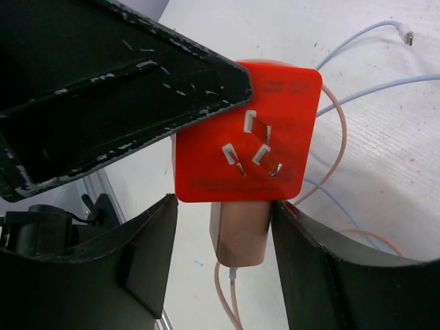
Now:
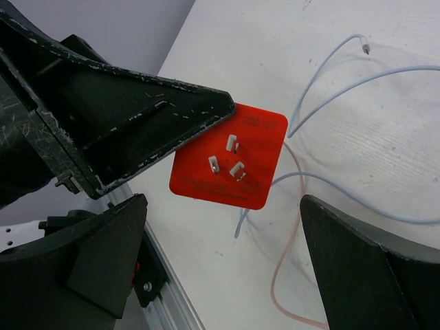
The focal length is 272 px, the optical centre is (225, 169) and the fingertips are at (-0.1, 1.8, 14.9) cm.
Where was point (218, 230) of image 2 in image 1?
[199, 237]
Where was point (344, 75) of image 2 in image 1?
[357, 64]
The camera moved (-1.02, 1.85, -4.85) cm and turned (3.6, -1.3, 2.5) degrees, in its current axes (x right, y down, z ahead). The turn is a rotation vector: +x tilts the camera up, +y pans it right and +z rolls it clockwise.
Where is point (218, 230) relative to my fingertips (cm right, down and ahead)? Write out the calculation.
Same point in image 1: (199, 237)
Lens distortion: small
Without the rotation = (199, 237) rotated by (-3.6, 1.3, -2.5) degrees = (208, 256)
Disparity in y = 256 - 230 = 26 px
Pixels from centre = 256 - 169 = 87 px
Depth = (focal length * move down - pixels from centre * move ahead) / disparity = (272 * 1.85 - 87 * (-4.85)) / 26 = (503.2 - (-421.95)) / 26 = 925.15 / 26 = 35.6 cm
Right of the camera = (x - centre x) * depth / focal length = (218 - 225) * 35.6 / 272 = -0.9 cm
Down from the camera = (y - centre y) * depth / focal length = (230 - 169) * 35.6 / 272 = 8.0 cm
From the fingertips = (right, down, depth) - fingertips = (-0.9, 8.0, 35.6) - (-0.1, 1.8, 14.9) = (-0.8, 6.2, 20.7) cm
If I closed now, would that point be between the fingertips? no
